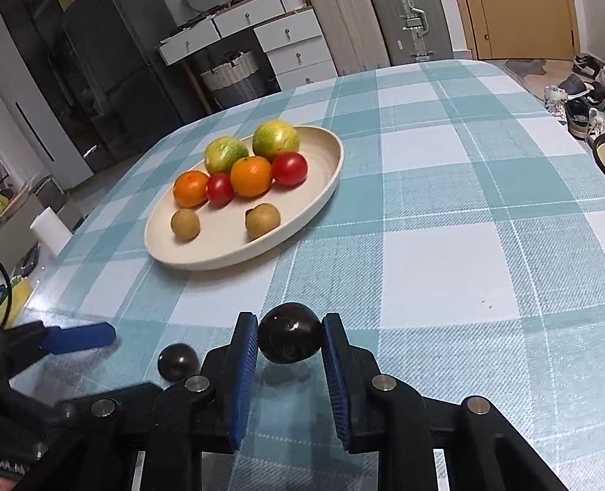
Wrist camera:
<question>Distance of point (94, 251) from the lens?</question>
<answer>36.1 cm</answer>
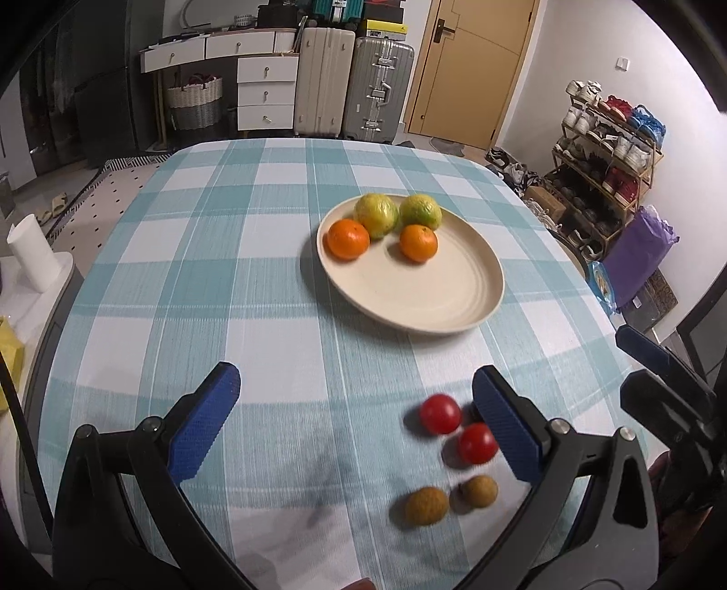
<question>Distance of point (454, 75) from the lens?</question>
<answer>179.4 cm</answer>
